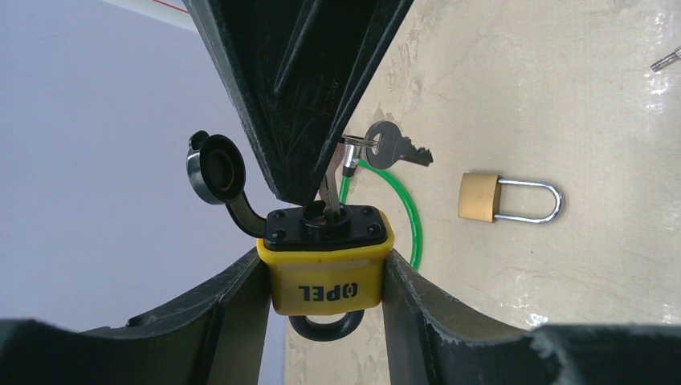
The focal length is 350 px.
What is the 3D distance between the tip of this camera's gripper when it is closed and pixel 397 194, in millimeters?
393

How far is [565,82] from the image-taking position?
35.9 cm

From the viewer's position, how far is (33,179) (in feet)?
1.72

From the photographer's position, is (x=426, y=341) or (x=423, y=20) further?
(x=423, y=20)

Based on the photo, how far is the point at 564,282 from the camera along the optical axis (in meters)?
0.35

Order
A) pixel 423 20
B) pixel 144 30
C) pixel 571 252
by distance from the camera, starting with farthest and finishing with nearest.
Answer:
pixel 144 30, pixel 423 20, pixel 571 252

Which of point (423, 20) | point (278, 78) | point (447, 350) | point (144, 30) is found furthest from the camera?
point (144, 30)

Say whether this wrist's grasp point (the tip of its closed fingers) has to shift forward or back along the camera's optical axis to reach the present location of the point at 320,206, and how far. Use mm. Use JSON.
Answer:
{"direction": "back", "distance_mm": 19}

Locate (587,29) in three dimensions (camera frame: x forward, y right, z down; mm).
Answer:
(347, 245, -169)

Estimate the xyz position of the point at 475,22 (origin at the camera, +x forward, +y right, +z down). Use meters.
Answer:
(0.443, 0.167, -0.224)

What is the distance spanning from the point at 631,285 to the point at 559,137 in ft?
0.51

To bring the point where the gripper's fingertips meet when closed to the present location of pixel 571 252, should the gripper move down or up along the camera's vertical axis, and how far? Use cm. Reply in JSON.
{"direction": "down", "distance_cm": 3.3}

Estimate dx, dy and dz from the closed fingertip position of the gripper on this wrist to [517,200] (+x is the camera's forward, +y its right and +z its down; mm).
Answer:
(243, 203, -19)

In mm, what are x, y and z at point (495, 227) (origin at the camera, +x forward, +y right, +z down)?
(411, 178, 38)

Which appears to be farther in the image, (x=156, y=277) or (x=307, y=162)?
(x=156, y=277)

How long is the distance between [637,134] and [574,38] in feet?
0.39

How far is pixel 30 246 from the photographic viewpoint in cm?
52.2

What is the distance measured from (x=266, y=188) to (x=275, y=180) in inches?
26.98

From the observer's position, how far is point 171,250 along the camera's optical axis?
0.65 meters

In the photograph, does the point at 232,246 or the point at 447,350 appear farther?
the point at 232,246

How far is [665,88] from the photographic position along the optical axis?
299 millimetres

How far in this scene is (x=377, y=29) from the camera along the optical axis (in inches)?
4.00

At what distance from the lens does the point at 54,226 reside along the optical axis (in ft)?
1.77

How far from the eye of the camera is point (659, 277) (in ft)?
0.97

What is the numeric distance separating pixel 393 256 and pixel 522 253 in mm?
318

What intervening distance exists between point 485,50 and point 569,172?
18.5 cm

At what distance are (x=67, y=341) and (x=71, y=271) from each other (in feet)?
2.20
